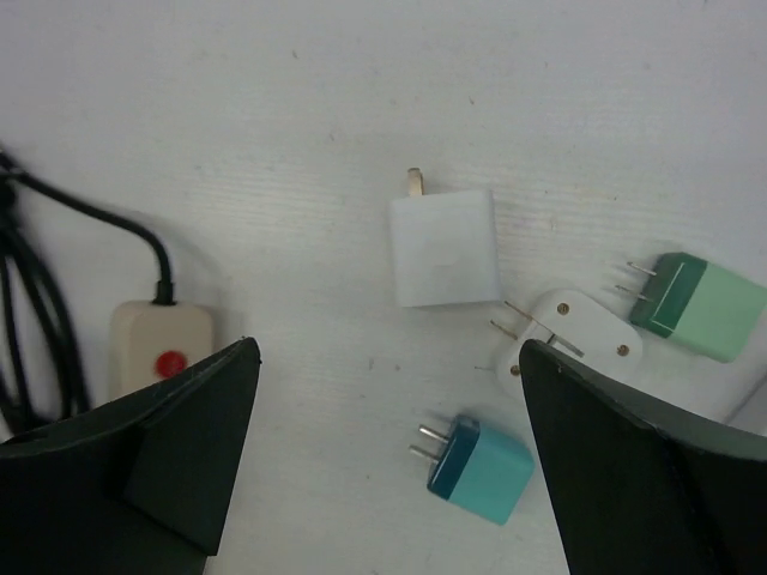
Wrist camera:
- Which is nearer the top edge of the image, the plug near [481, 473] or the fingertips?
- The fingertips.
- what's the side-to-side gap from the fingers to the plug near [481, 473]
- Right 4.6 cm.
